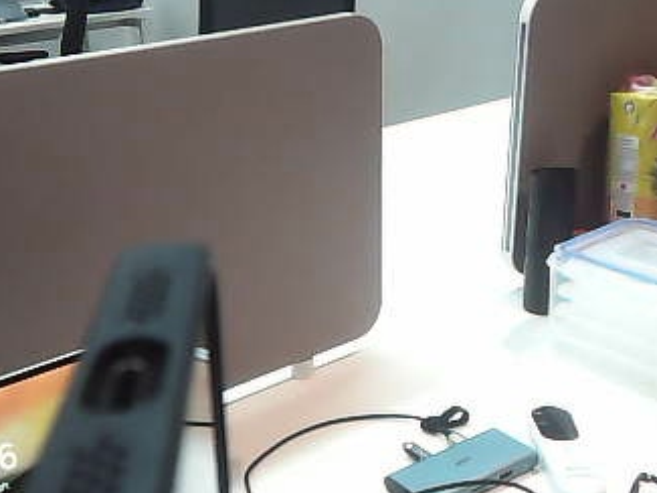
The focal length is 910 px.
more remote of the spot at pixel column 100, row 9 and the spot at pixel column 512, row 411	The spot at pixel column 100, row 9.
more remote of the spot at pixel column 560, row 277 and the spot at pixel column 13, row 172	The spot at pixel column 560, row 277.
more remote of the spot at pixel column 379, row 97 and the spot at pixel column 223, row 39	The spot at pixel column 379, row 97.
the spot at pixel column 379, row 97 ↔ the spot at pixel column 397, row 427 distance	31.1 centimeters.
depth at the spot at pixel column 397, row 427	83.8 centimeters.
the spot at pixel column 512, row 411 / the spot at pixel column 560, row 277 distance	14.9 centimeters.
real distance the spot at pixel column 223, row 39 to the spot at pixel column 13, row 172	20.6 centimeters.
